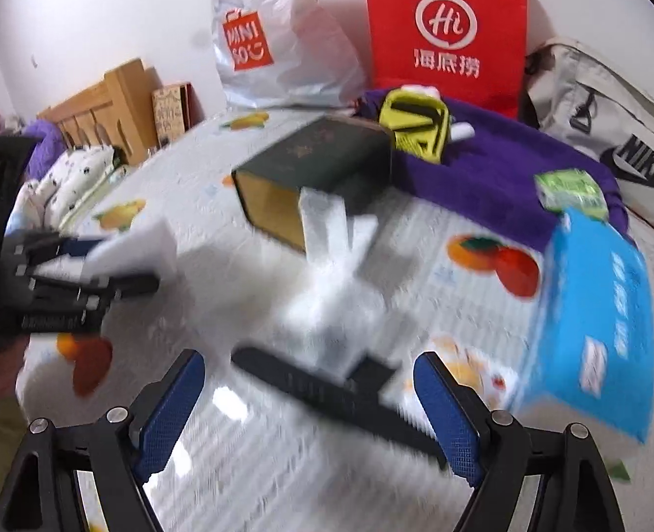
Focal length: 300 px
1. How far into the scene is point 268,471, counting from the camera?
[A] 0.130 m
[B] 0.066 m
[A]
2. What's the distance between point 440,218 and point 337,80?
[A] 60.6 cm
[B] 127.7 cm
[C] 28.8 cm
[C]
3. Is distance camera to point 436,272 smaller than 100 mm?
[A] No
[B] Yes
[A]
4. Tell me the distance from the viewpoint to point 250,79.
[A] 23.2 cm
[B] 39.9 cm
[B]
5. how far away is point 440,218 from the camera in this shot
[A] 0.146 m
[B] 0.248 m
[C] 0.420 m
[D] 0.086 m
[B]
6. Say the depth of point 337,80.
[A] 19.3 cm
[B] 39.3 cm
[B]
